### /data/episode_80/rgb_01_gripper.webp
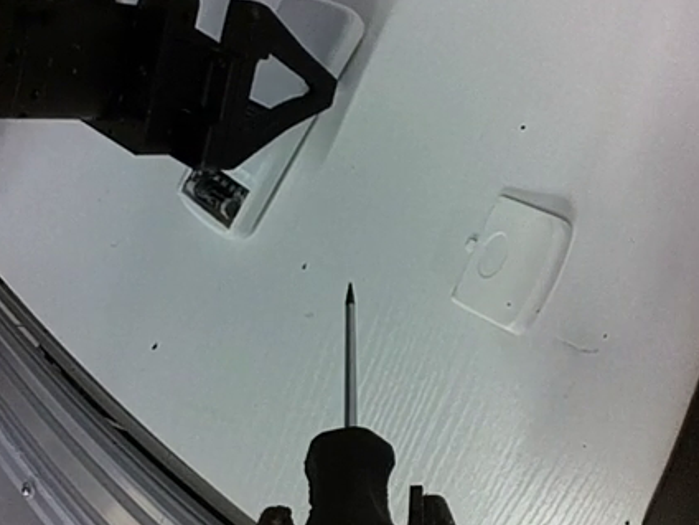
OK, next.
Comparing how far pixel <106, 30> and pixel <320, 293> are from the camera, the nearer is pixel <106, 30>.
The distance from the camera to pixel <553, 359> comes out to eight inches.
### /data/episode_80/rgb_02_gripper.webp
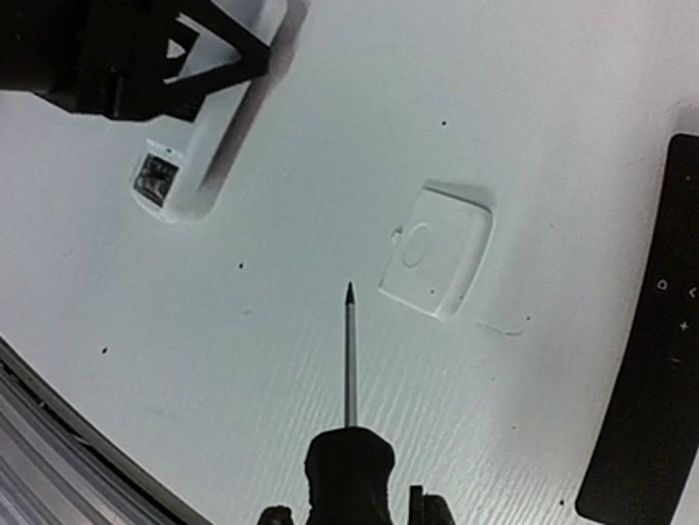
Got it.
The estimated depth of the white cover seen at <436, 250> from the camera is nine inches.
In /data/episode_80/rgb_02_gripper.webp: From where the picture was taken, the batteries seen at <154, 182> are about twelve inches away.
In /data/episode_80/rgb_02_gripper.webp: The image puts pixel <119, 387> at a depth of twelve inches.
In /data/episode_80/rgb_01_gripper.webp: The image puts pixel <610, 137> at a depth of eight inches.
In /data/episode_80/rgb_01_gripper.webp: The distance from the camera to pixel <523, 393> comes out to nine inches.
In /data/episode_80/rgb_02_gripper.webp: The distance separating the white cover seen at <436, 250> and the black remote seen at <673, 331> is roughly four inches.
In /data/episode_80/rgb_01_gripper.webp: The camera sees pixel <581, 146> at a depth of nine inches.
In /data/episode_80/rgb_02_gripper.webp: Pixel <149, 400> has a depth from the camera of twelve inches.
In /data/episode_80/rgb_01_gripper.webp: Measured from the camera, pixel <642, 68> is eight inches away.
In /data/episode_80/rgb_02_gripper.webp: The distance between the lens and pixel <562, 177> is nine inches.
